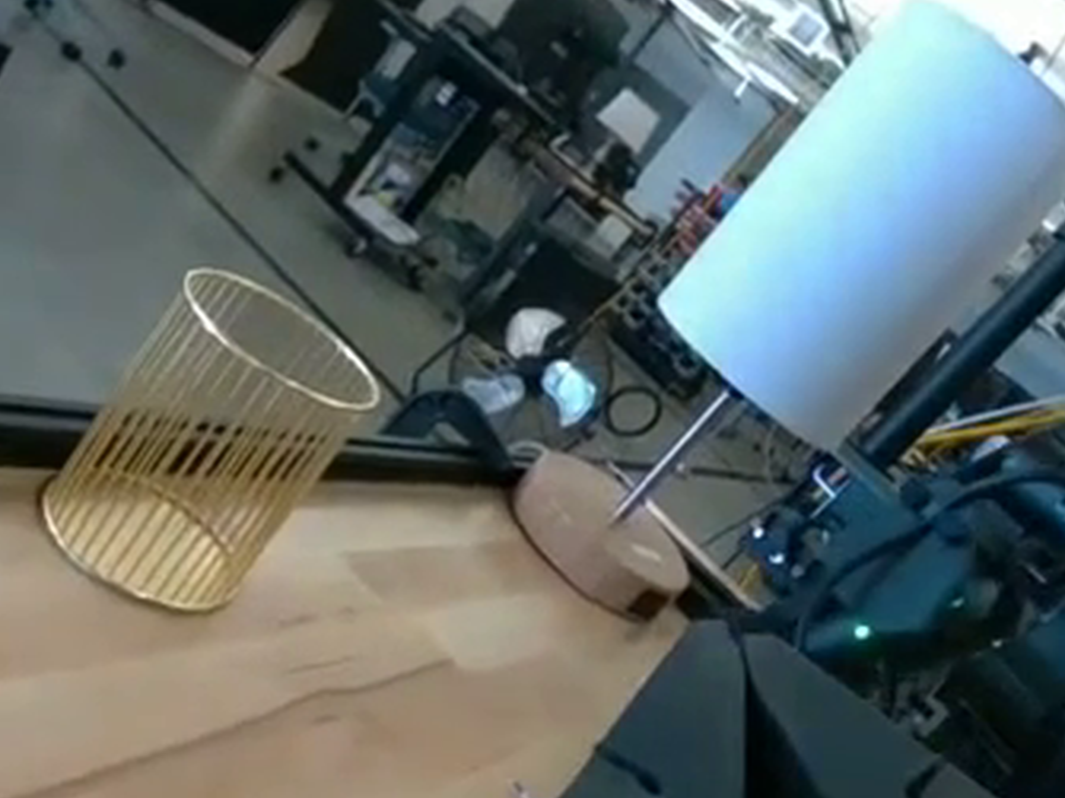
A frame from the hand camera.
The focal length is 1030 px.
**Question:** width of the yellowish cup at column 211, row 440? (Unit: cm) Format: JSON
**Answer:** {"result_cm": 7.3}

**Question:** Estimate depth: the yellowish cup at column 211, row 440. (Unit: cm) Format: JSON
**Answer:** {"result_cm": 35.8}

